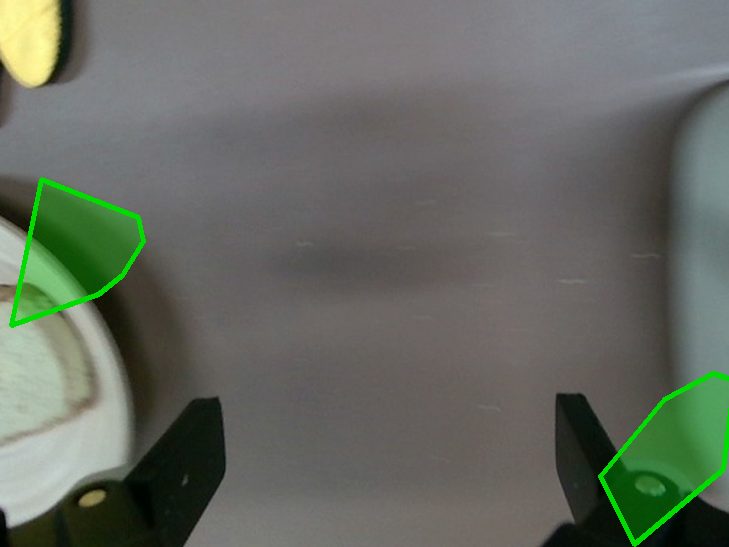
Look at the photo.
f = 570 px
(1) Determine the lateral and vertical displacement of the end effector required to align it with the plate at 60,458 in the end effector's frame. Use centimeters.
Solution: Left by 26.8 cm, then down by 16.8 cm
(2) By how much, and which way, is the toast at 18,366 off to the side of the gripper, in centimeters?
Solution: Left by 28.7 cm
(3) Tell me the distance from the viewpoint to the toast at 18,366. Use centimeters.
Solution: 40.9 cm
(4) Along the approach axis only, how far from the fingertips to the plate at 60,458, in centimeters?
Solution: 24.8 cm
